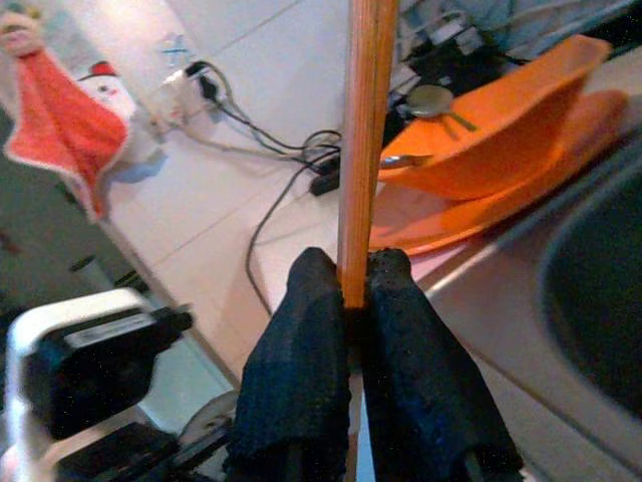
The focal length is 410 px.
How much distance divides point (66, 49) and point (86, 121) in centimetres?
12.4

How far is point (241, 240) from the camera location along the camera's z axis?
0.841 meters

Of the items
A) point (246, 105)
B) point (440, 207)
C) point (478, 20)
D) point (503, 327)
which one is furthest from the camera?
point (246, 105)

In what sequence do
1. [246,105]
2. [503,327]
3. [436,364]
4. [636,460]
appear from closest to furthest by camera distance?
[436,364] < [636,460] < [503,327] < [246,105]

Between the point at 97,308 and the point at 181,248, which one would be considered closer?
the point at 97,308

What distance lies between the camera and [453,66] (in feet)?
2.156

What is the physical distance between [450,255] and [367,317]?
7.77 inches

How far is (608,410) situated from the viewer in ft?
0.424

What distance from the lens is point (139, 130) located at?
2.388 ft

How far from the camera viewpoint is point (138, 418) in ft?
0.580

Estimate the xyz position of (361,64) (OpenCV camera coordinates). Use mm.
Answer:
(7, -31, 73)

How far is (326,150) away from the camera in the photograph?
837 millimetres

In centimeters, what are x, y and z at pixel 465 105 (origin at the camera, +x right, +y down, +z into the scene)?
(13.9, -12.5, 38.2)

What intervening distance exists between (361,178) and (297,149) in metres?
0.777

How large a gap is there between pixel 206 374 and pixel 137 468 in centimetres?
76.5

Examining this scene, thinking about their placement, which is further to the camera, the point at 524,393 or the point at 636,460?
the point at 524,393

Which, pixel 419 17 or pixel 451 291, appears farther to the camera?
pixel 419 17

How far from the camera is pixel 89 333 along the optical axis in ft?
0.469

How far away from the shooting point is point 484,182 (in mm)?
280

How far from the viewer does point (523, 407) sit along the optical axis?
0.142 metres

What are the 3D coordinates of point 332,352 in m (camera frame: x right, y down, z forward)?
(0.002, 0.018, 0.063)

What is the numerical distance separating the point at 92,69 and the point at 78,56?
2.8cm

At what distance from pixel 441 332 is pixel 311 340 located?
0.022m
